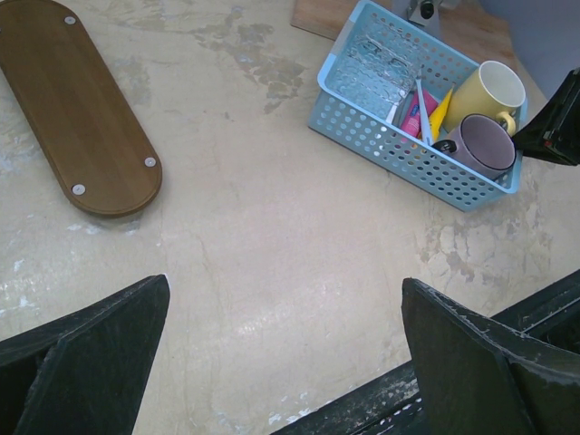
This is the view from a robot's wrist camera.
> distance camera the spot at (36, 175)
About 422 millimetres.
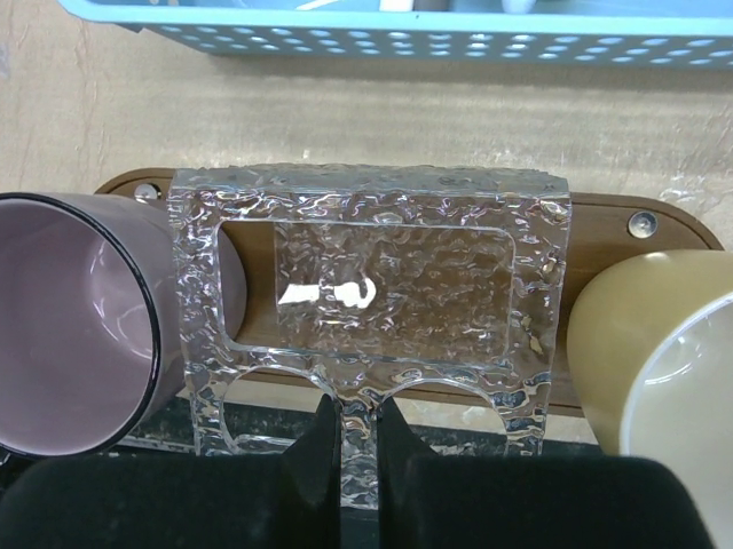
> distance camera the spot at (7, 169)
About 274 millimetres.
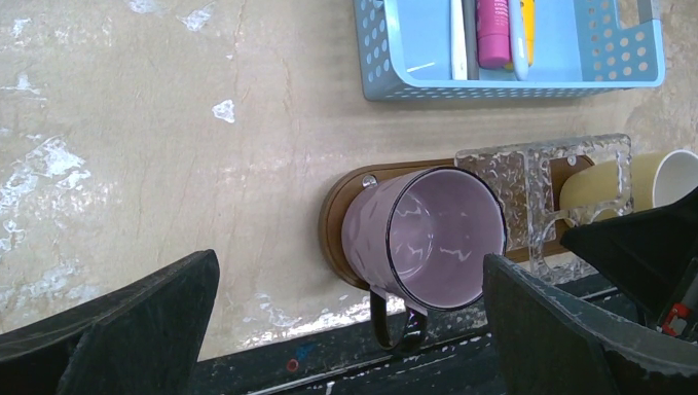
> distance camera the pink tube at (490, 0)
About 396 millimetres.
